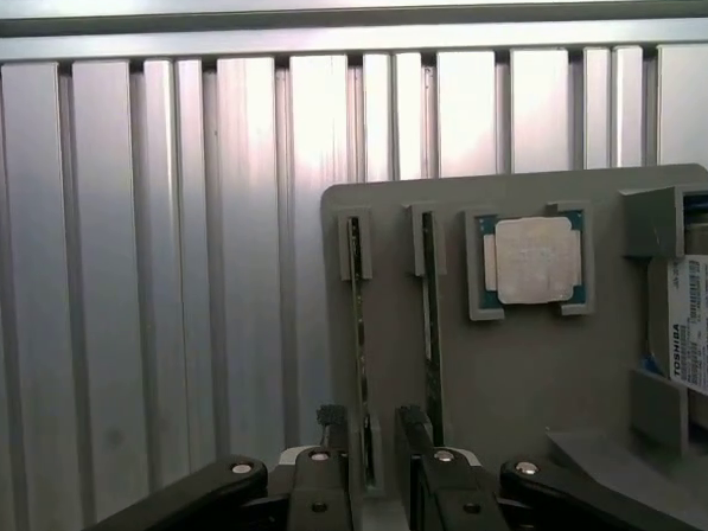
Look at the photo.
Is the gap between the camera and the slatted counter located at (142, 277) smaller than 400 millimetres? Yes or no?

Yes

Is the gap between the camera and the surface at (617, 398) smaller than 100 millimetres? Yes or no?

No

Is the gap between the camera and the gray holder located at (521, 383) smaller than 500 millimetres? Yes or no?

Yes

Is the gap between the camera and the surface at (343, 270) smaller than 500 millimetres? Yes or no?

Yes

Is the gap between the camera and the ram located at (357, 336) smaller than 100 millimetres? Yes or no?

No

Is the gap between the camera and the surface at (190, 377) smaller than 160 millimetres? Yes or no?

No

